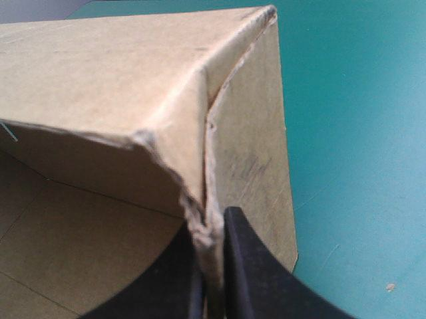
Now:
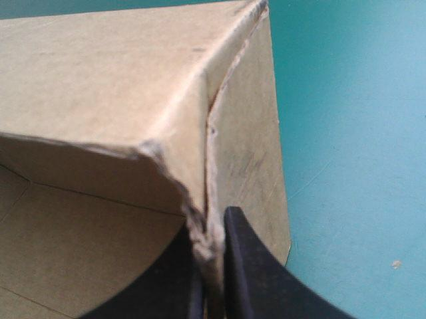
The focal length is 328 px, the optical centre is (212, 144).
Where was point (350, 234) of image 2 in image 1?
[348, 251]
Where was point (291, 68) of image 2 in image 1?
[302, 86]
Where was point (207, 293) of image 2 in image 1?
on the gripper
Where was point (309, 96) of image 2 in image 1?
[318, 112]
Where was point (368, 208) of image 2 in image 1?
[369, 225]
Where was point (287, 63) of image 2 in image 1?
[299, 81]
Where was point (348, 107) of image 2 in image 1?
[356, 123]
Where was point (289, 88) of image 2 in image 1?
[298, 105]
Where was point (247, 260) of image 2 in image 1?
on the gripper
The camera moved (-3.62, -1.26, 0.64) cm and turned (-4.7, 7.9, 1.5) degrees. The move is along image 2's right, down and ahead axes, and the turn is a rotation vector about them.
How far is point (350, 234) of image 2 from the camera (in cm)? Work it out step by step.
In image 1: (348, 251)
Lens distortion: small
Without the rotation = (348, 251) rotated by (4.7, -7.9, -1.5) degrees = (297, 215)
Shift in x = 297 - 350 = -53 px
Pixels from centre = 297 - 212 = 85 px
Depth = (focal length · move right - pixels from centre · move ahead) / shift = (328 · (-3.62) - 85 · 0.64) / (-53) = (-1187.36 - 54.4) / (-53) = -1241.76 / (-53) = 23.4 cm
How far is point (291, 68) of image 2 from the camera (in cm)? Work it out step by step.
In image 1: (302, 86)
Lens distortion: small
Without the rotation = (302, 86) rotated by (4.7, -7.9, -1.5) degrees = (254, 58)
Shift in x = 254 - 291 = -37 px
Pixels from centre = 254 - 212 = 42 px
Depth = (focal length · move right - pixels from centre · move ahead) / shift = (328 · (-3.62) - 42 · 0.64) / (-37) = (-1187.36 - 26.88) / (-37) = -1214.24 / (-37) = 32.8 cm
